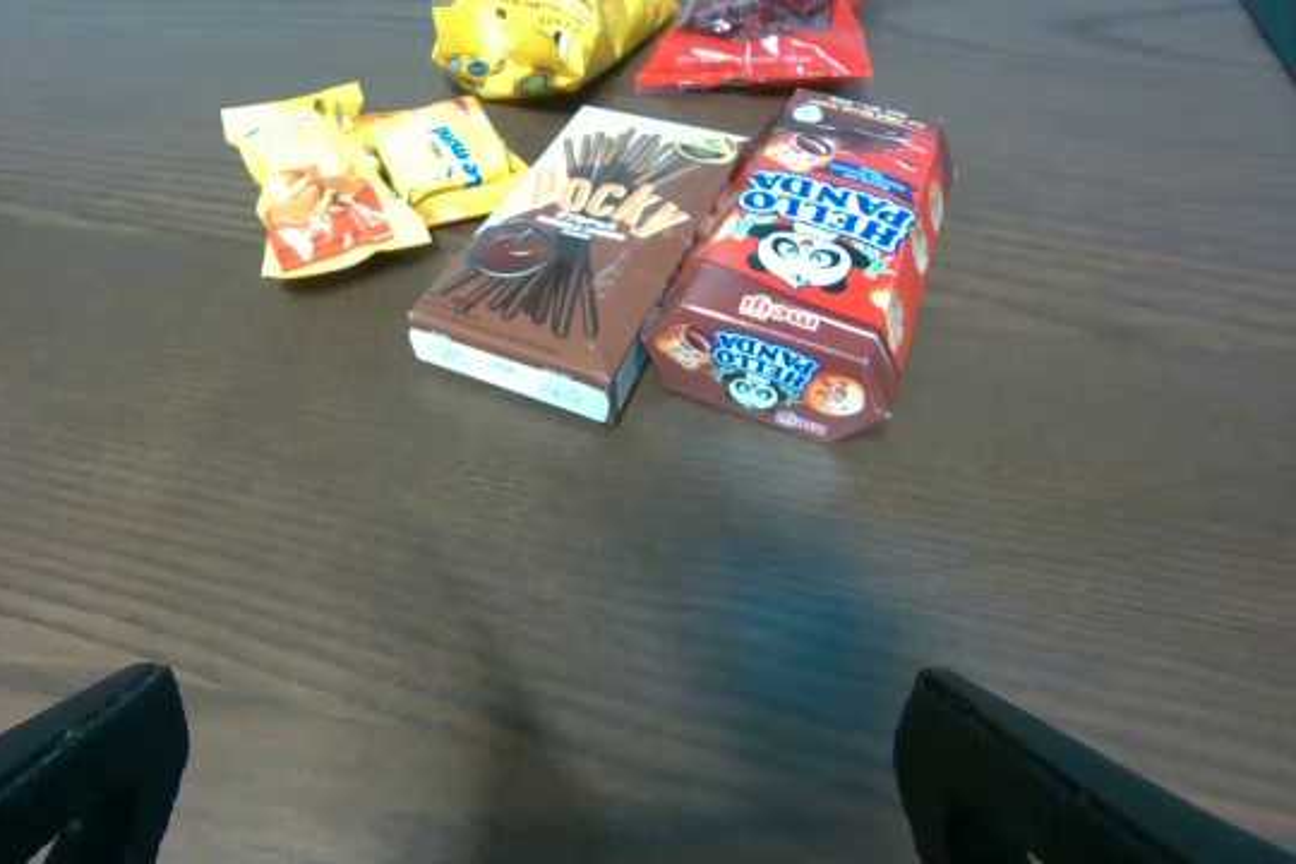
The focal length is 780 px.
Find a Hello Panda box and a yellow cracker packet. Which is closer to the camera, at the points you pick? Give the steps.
Hello Panda box: at (781, 327), depth ≈ 23.5 cm
Yellow cracker packet: at (519, 49), depth ≈ 35.6 cm
Compare the depths: 23.5 < 35.6
Closer to the camera: Hello Panda box
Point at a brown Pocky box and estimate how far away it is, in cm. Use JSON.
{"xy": [531, 313], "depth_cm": 26.3}
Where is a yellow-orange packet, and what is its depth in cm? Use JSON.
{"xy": [457, 169], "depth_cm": 32.1}
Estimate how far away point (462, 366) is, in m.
0.273
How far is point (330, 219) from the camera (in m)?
0.306
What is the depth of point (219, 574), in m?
0.237
